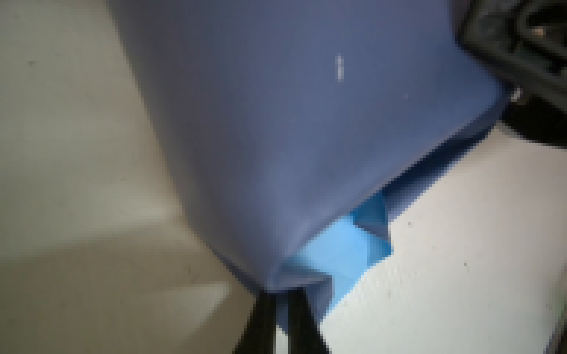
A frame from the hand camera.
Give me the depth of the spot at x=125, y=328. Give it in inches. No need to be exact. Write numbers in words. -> Three inches.
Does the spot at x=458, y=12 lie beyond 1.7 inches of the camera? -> Yes.
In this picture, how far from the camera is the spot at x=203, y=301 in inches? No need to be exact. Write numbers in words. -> Four inches.
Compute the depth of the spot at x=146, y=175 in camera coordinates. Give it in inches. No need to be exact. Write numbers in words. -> Three inches.
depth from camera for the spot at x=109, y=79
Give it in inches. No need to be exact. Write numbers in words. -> Three inches.
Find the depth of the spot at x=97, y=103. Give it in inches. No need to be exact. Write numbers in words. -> Three inches.
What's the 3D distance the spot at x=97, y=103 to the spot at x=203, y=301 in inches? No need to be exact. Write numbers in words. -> Four inches.
